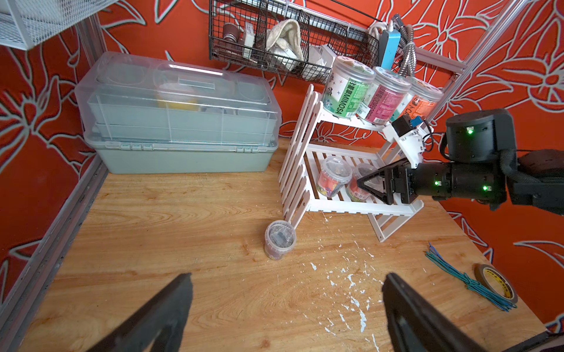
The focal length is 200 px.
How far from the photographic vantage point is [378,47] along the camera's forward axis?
55.1 centimetres

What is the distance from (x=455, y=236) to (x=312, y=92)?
2.227 feet

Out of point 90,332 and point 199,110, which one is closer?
point 90,332

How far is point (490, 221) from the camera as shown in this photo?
0.700 meters

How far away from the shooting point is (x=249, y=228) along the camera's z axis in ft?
1.609

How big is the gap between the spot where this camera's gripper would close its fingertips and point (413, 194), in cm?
33.1

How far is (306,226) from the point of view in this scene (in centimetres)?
54.1

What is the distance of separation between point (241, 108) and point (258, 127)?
6.3 centimetres

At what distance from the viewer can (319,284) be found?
1.463 ft

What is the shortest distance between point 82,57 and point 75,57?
0.092ft

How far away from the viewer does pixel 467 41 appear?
0.727m

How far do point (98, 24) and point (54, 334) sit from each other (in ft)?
1.980

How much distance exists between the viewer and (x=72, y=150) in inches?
18.41

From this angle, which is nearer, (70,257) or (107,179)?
(70,257)

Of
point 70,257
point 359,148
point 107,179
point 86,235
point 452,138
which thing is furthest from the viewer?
point 359,148

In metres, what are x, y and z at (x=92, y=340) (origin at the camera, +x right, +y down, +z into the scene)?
(-0.293, 0.242, 0.300)

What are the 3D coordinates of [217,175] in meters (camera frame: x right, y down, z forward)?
(-0.198, 0.013, 0.577)

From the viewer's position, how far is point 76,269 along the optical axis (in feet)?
1.148

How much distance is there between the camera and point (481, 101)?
2.400 ft

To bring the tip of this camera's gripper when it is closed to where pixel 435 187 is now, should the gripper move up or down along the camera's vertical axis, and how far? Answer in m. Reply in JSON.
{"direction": "up", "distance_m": 0.025}

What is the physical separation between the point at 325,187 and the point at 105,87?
1.527ft

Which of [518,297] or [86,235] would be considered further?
[518,297]

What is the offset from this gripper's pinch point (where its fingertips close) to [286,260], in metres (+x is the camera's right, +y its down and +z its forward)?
(0.002, 0.148, 0.365)

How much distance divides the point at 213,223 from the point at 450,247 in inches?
28.54

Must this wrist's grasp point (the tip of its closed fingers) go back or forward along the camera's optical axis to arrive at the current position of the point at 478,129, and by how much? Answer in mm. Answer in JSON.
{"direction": "forward", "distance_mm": 166}

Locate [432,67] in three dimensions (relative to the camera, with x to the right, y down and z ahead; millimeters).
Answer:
(570, -372, 765)

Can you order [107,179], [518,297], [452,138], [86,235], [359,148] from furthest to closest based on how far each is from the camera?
[359,148] → [518,297] → [107,179] → [86,235] → [452,138]
